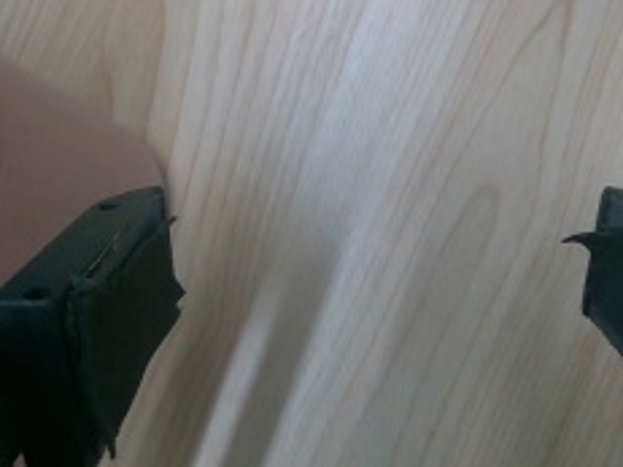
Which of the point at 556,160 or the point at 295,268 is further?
the point at 295,268

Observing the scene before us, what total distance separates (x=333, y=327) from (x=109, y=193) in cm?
6.3

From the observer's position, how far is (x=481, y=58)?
0.466 ft

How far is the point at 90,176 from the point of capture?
13.2cm

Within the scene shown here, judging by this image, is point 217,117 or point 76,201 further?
point 217,117

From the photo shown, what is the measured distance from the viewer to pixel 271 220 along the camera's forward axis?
159mm

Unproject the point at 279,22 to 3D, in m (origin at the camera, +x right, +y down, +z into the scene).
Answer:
(-0.009, -0.060, 0.166)

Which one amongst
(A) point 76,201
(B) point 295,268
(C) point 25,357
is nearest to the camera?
(C) point 25,357

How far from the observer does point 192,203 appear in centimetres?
16.9

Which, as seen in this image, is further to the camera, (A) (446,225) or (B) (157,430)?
(B) (157,430)

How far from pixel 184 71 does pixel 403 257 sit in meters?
0.088

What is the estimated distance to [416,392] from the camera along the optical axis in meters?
0.138

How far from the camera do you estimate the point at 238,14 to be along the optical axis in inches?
6.76

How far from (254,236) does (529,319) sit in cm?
7.4

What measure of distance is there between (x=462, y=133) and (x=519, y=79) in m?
0.018

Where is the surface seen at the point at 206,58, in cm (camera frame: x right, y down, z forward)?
(-3.1, -5.2, 17.4)

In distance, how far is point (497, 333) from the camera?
0.132 m

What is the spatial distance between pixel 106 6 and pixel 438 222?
13.1 centimetres

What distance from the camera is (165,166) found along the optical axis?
174 millimetres

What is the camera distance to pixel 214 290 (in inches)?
6.40

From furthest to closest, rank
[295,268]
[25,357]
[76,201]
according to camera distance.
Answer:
[295,268] → [76,201] → [25,357]

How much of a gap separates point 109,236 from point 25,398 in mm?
25

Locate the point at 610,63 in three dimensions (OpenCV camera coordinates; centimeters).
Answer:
(6.9, -3.9, 13.0)
